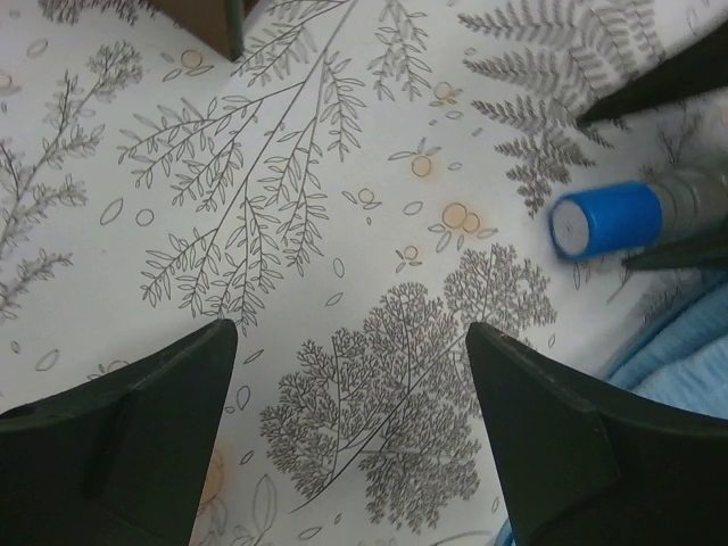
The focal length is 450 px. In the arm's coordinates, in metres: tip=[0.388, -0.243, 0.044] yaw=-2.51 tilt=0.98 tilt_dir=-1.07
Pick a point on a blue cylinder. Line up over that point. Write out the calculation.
Blue cylinder: pixel (593, 222)
Where the gripper would land: (340, 329)
Offset right in the image ≈ 0.090 m
Offset up in the image ≈ 0.040 m
Image right, in the arm's axes = (cos(yaw), sin(yaw)) = (cos(-2.51), sin(-2.51)) = (-0.807, -0.590)
Image up, in the arm's axes = (-sin(yaw), cos(yaw)) = (0.590, -0.807)
Move = offset right × image right + offset up × image up = 0.090 × (-0.807, -0.590) + 0.040 × (0.590, -0.807) = (-0.049, -0.085) m
New position = tip + move = (0.388, -0.243) + (-0.049, -0.085) = (0.339, -0.328) m
Length of the move = √((-0.049)² + (-0.085)²) = 0.098 m
Lined up before moving (within 0.02 m)? 0.098 ≥ 0.02, so no
